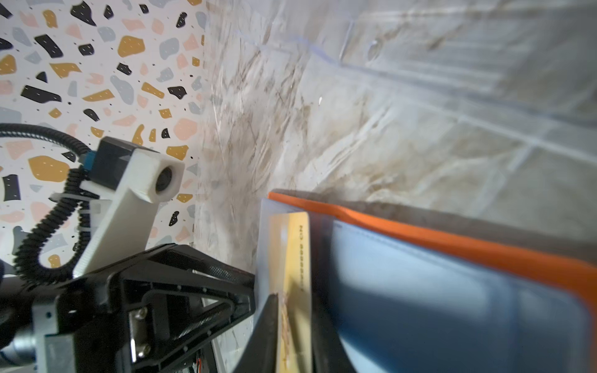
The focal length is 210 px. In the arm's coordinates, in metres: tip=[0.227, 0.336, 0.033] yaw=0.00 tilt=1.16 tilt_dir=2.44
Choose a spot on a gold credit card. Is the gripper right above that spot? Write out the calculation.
Gold credit card: at (294, 252)
Spot straight below the gripper: (292, 304)
Offset right in the picture ≈ 0.005 m
Offset up in the picture ≈ 0.022 m
Picture right, in the arm's axes = (cos(yaw), sin(yaw)) = (cos(0.00), sin(0.00)) = (1.000, 0.000)
Picture up, in the arm's axes = (-sin(yaw), cos(yaw)) = (0.000, 1.000)
Move = offset right · picture right + offset up · picture up = 0.005 · (1.000, 0.000) + 0.022 · (0.000, 1.000) = (0.005, 0.022) m
New position = tip + move = (0.227, 0.336) + (0.005, 0.022) = (0.232, 0.358) m
Distance to move = √(0.005² + 0.022²) = 0.023 m
Lined up (within 0.02 m)? 0.023 ≥ 0.02, so no
